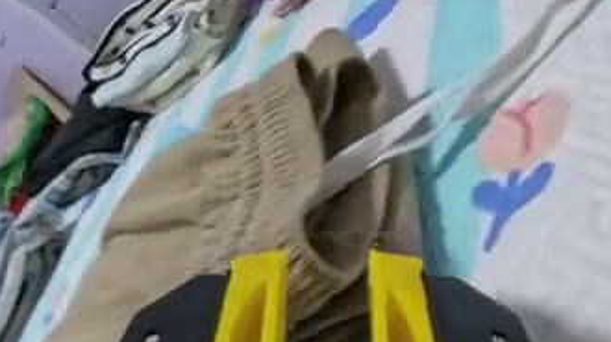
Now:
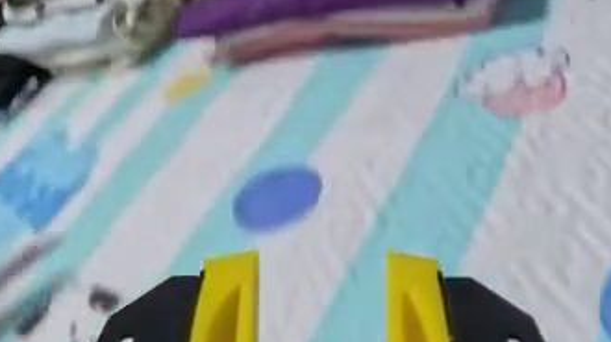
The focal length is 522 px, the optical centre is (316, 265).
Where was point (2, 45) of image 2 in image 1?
[100, 101]
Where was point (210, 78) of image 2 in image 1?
[283, 25]
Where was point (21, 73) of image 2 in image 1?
[123, 119]
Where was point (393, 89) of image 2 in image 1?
out of view
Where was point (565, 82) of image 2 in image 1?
out of view
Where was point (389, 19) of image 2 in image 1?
out of view
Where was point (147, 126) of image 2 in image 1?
[251, 70]
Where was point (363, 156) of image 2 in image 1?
out of view
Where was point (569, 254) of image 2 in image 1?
out of view
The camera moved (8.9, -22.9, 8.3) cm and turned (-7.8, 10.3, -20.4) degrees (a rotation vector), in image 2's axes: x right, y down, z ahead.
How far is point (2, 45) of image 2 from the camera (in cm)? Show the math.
Same point in image 1: (100, 101)
Lens distortion: too large to triangulate
Estimated depth ≈ 69.7 cm
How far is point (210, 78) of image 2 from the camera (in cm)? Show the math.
Same point in image 1: (283, 25)
Lens distortion: too large to triangulate
Estimated depth ≈ 51.6 cm
